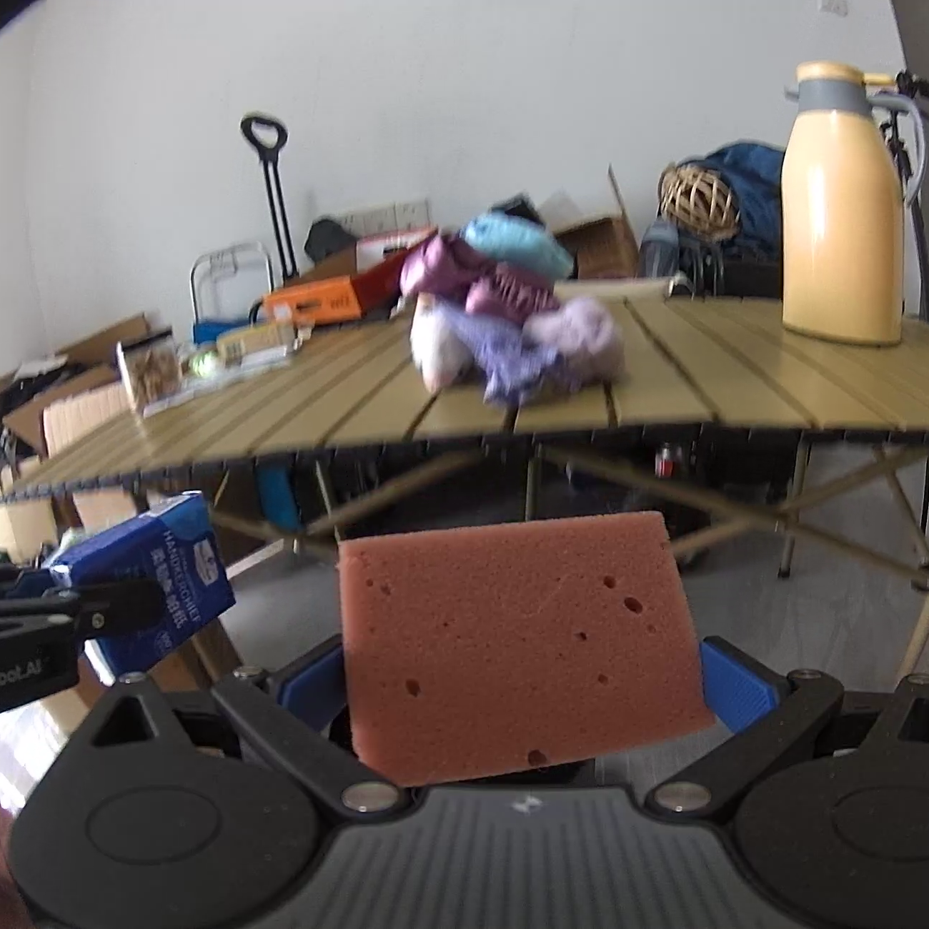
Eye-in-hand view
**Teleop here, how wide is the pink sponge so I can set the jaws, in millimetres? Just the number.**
62

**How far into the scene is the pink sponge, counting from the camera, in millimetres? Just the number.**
126

